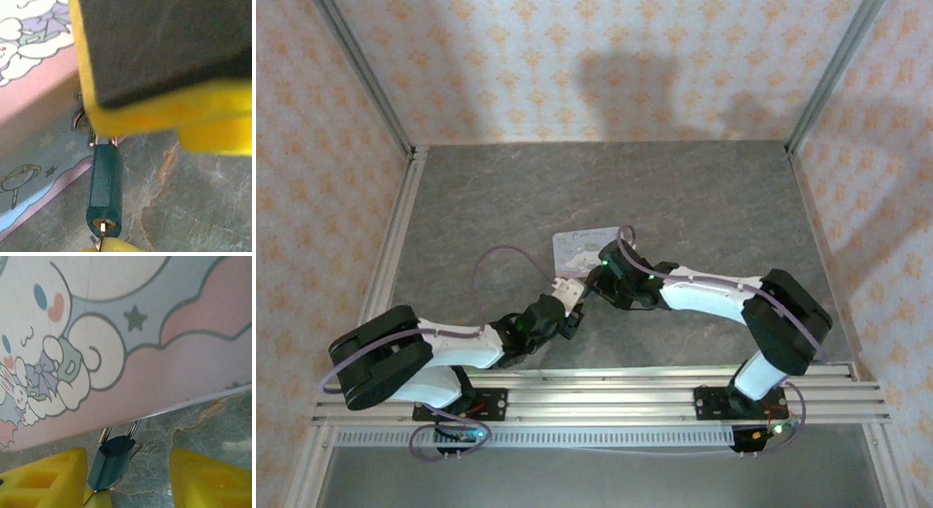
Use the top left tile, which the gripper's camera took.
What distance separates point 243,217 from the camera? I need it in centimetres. 15.0 centimetres
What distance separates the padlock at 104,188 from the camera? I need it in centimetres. 9.4 centimetres
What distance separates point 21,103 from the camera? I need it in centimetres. 9.0 centimetres
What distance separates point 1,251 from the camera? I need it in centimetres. 13.4 centimetres
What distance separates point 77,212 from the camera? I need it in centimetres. 14.7 centimetres
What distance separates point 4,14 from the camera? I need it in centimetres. 11.1 centimetres
